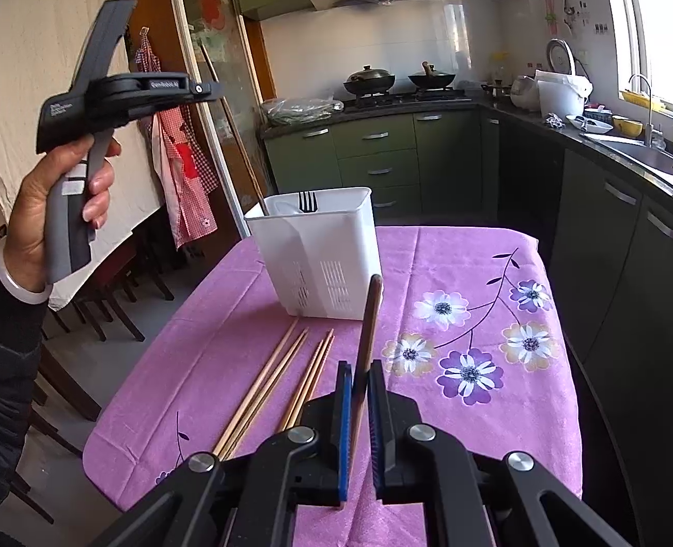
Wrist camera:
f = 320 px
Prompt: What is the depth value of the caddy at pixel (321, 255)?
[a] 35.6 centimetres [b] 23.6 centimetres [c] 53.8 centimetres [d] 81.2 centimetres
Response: [a] 35.6 centimetres

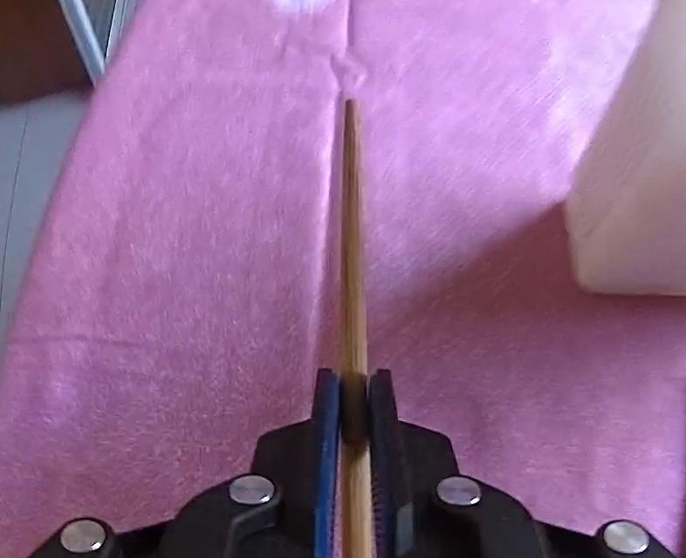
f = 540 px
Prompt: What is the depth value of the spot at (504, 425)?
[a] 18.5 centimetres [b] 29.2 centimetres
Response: [a] 18.5 centimetres

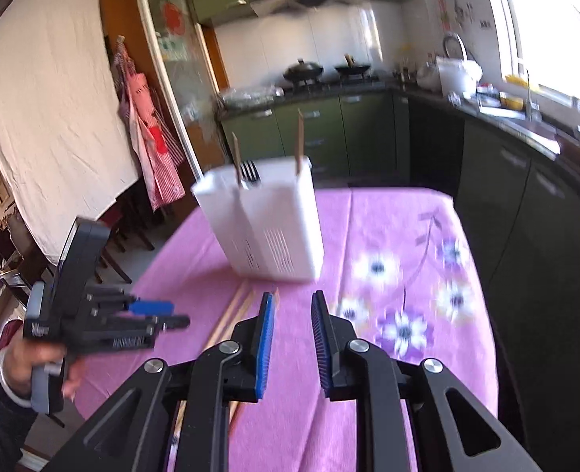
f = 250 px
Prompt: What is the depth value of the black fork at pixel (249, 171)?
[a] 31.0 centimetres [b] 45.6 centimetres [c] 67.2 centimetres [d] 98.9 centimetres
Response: [a] 31.0 centimetres

